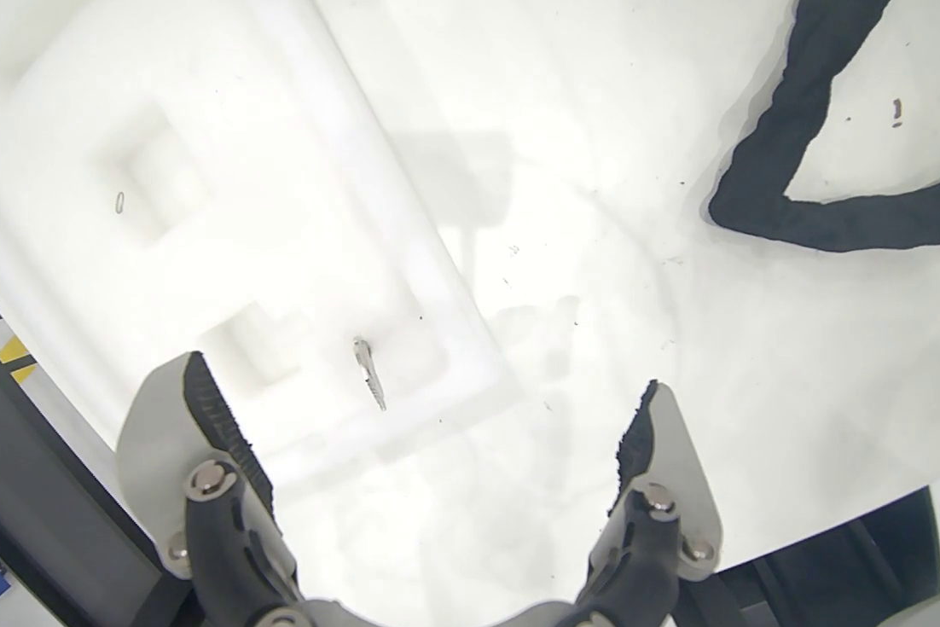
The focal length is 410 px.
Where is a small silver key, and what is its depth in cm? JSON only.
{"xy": [372, 377], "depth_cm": 19.0}
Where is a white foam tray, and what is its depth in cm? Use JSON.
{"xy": [173, 165], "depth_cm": 17.6}
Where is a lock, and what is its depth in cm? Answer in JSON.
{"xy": [763, 182], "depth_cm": 16.0}
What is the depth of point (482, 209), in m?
0.197
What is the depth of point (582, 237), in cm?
19.6
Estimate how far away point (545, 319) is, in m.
0.212
